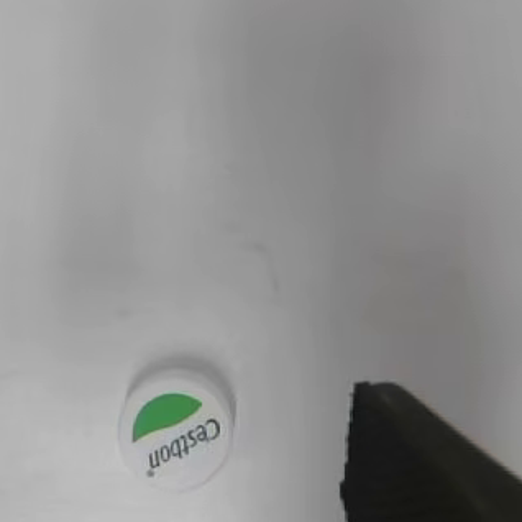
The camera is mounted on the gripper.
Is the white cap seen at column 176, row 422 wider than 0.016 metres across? yep
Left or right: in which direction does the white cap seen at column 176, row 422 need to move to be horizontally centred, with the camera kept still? right
